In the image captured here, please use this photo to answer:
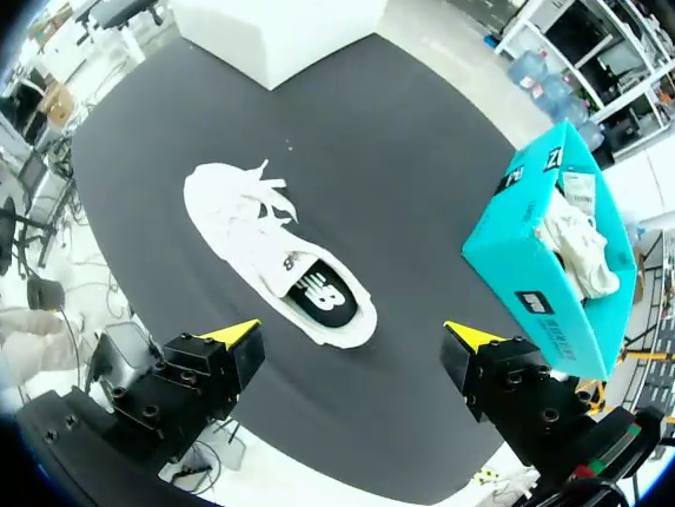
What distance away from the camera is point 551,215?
321 millimetres

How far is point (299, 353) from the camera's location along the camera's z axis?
30.7cm

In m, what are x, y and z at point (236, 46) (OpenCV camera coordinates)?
(-0.173, -0.327, 0.274)

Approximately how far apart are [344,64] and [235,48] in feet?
0.676

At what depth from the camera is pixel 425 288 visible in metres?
0.336

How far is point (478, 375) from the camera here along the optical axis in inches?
2.73

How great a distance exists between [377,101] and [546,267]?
360 millimetres

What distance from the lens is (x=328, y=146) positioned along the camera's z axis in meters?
0.344

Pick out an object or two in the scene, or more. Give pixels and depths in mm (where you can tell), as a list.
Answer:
- teal box (557, 255)
- sneaker (276, 255): 232 mm

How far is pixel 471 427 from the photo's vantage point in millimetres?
318

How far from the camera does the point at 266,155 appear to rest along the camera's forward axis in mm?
332

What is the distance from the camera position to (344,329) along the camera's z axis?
0.278 m

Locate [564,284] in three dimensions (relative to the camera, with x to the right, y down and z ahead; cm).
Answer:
(26.1, 4.2, 19.8)

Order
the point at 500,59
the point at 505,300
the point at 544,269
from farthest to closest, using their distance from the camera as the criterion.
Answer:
the point at 500,59, the point at 505,300, the point at 544,269

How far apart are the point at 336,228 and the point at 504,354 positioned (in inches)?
11.09

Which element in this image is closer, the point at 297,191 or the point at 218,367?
the point at 218,367

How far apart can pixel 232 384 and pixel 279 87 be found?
1.402 ft

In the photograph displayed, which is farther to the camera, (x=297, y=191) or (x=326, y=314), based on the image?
(x=297, y=191)
